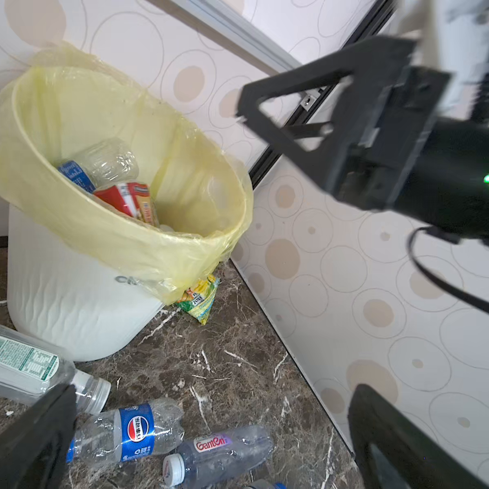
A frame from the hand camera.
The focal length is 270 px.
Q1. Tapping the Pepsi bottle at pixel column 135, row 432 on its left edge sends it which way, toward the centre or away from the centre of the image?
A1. toward the centre

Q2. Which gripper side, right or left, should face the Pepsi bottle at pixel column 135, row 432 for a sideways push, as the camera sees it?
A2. left

